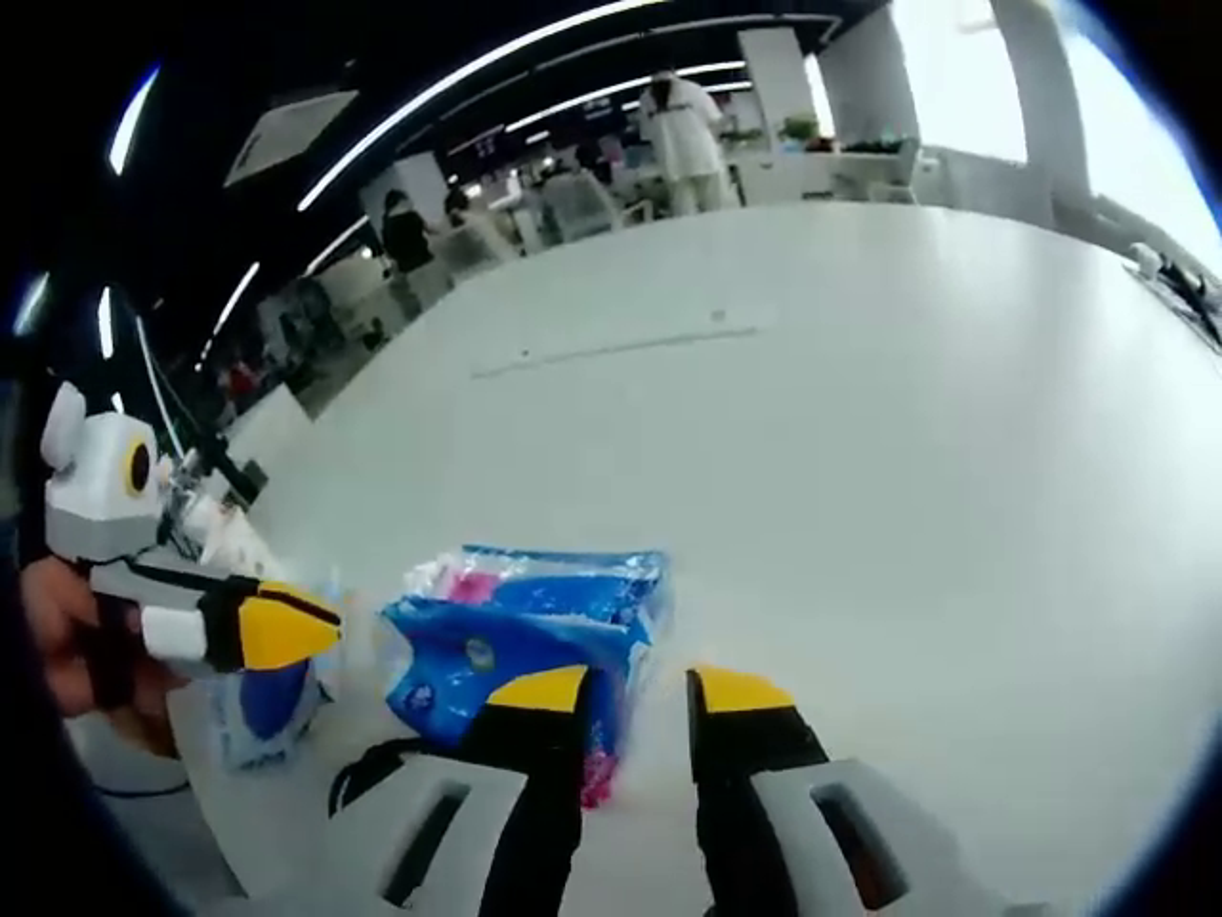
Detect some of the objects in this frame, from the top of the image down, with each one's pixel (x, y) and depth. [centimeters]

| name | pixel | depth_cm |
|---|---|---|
| white office chair | [579, 205] | 217.8 |
| white office chair | [476, 247] | 225.4 |
| blue plastic packet | [474, 619] | 15.1 |

